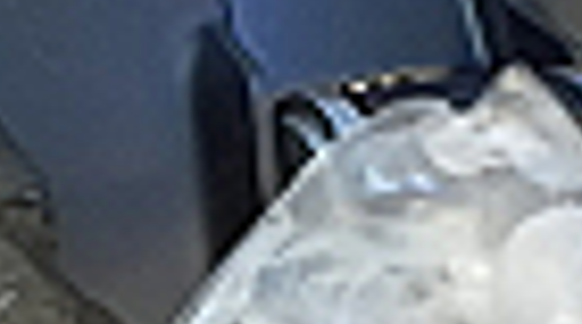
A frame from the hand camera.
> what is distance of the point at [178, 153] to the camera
Depth: 0.413 m.
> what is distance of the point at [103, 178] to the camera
Depth: 0.398 m.
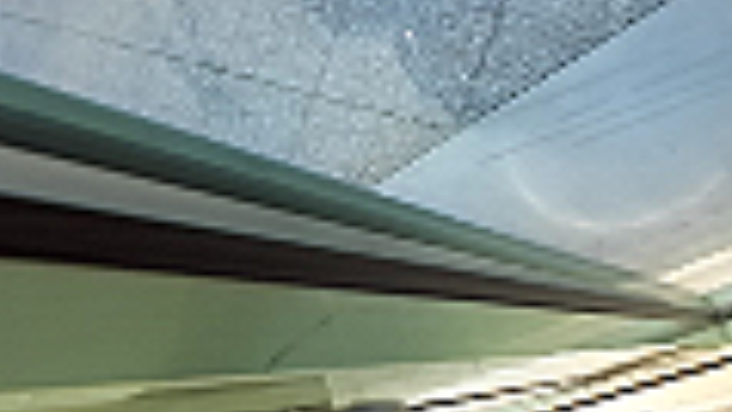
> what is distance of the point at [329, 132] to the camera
Depth: 1.364 m.
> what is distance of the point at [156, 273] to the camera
Depth: 0.154 m.
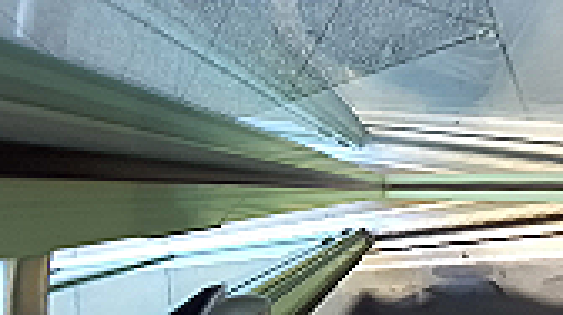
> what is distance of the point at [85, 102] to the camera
Depth: 0.175 m.
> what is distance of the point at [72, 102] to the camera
Depth: 0.169 m.
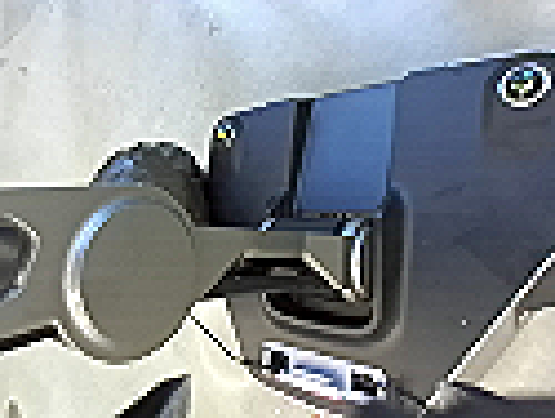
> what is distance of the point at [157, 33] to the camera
Depth: 1.405 m.
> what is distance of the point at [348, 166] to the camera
Depth: 0.718 m.
